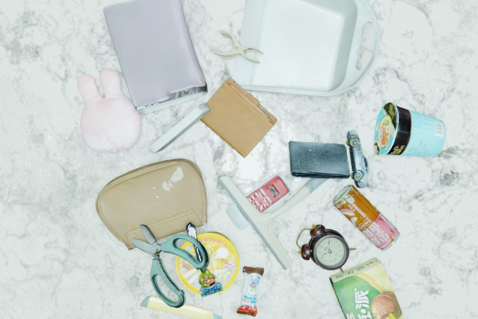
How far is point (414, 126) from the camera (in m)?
1.020
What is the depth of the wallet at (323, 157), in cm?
106.8
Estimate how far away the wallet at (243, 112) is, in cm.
106.5
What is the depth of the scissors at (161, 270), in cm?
97.9
